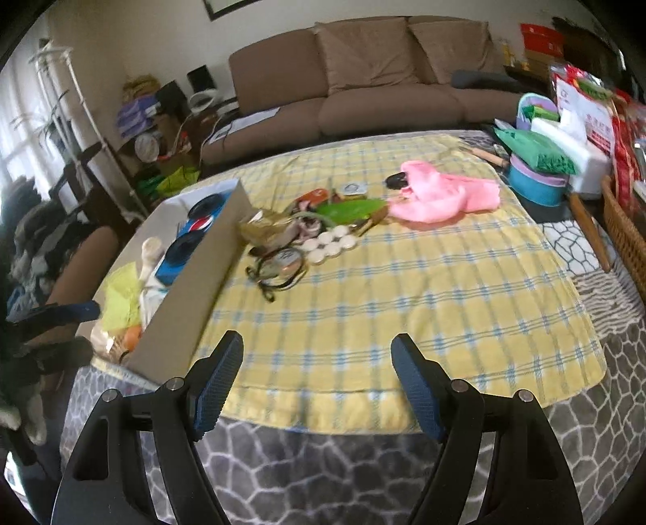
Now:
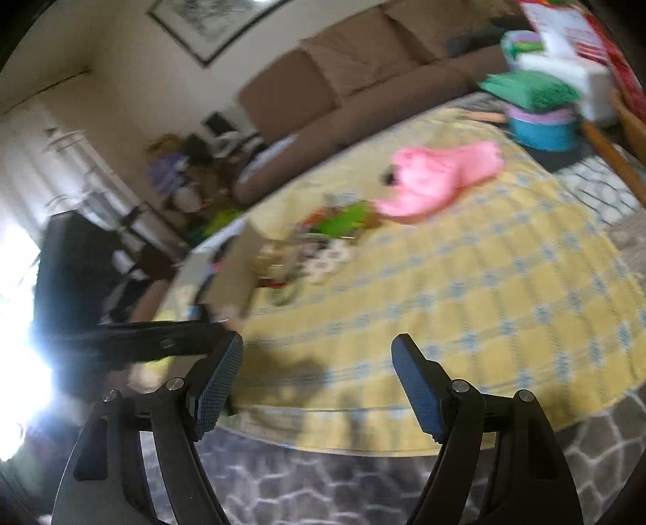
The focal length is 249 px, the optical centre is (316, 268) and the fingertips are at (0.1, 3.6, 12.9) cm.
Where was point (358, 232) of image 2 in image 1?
[366, 224]
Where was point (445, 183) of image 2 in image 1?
[454, 204]
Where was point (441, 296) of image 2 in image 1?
[446, 298]
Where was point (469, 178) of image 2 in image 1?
[472, 206]
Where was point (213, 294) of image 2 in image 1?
[196, 254]
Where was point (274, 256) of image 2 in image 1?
[272, 227]
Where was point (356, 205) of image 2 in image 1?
[364, 198]
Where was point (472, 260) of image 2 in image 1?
[471, 274]
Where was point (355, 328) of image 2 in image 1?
[362, 313]
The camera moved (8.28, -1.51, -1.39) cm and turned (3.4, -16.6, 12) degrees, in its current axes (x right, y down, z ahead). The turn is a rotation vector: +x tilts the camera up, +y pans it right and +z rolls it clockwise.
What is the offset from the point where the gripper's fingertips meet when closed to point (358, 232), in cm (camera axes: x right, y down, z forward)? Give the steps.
Match in image 1: (366, 224)
Lens distortion: small
Without the rotation = (366, 224) rotated by (-3.4, 16.6, -12) degrees = (436, 217)
Disparity in x = 436 - 358 = 78 px
Pixels from centre = 436 - 316 = 120 px
Depth = (focal length * move right - pixels from centre * move ahead) / disparity = (249 * 8.28 - 120 * (-1.39)) / 78 = (2061.72 - (-166.8)) / 78 = 2228.52 / 78 = 28.6 cm
Right of the camera = (x - centre x) * depth / focal length = (358 - 316) * 28.6 / 249 = 4.8 cm
Down from the camera = (y - centre y) * depth / focal length = (232 - 268) * 28.6 / 249 = -4.1 cm
From the fingertips = (right, down, depth) - fingertips = (4.8, -4.1, 28.6) - (0.1, 3.6, 12.9) = (4.7, -7.7, 15.7) cm
Would the fingertips close on that exact spot? no
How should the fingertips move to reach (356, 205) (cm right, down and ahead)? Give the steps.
Match in image 1: (364, 198)
Lens distortion: small
Without the rotation = (364, 198) rotated by (-3.4, 16.6, -12) degrees = (427, 191)
Disparity in x = 427 - 356 = 71 px
Pixels from centre = 427 - 316 = 111 px
Depth = (focal length * move right - pixels from centre * move ahead) / disparity = (249 * 8.28 - 111 * (-1.39)) / 71 = (2061.72 - (-154.29)) / 71 = 2216.01 / 71 = 31.2 cm
Right of the camera: about 5.1 cm
Down from the camera: about -8.0 cm
From the fingertips = (right, down, depth) - fingertips = (5.1, -8.0, 31.2) - (0.1, 3.6, 12.9) = (5.0, -11.6, 18.3) cm
Would the fingertips close on that exact spot? no
